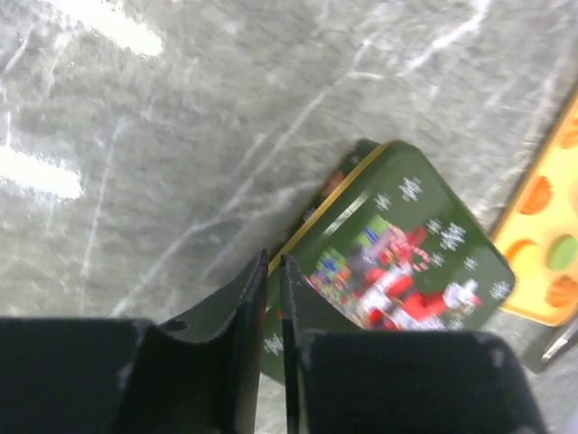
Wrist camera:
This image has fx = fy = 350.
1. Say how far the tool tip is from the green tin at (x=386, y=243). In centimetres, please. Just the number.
9.7
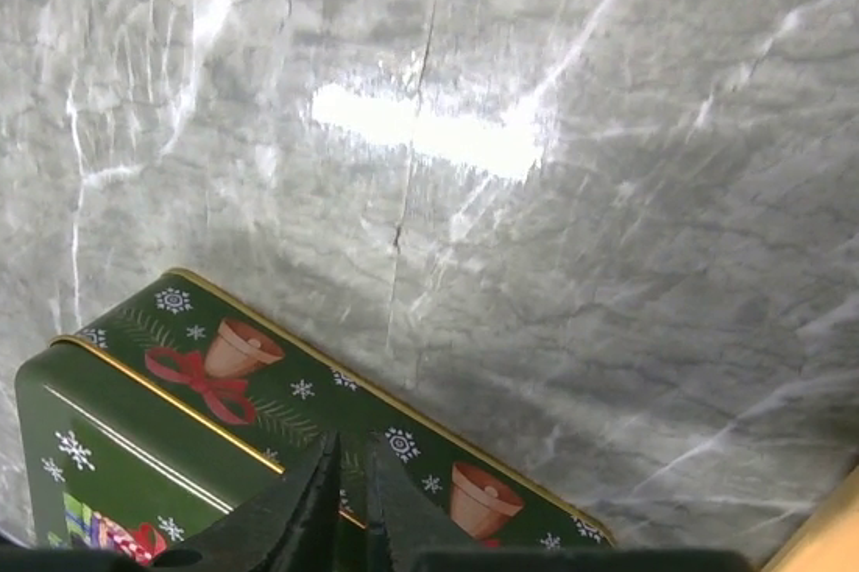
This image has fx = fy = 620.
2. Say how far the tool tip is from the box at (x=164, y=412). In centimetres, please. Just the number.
4.8
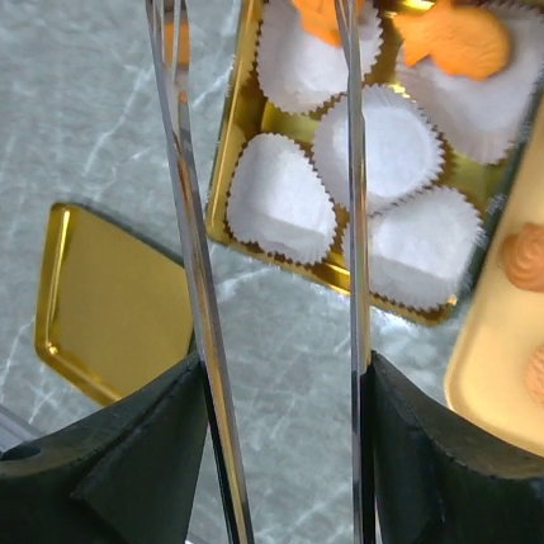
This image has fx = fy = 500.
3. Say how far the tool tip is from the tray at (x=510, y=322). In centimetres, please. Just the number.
20.8
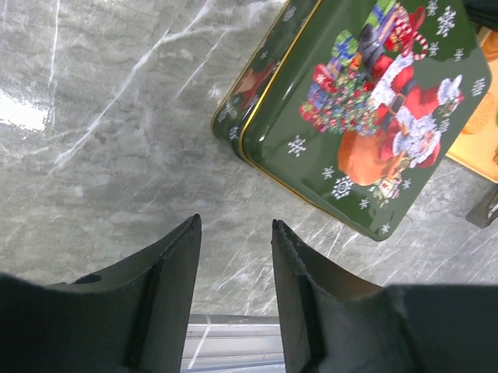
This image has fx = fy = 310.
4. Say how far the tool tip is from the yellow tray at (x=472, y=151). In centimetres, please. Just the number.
37.8
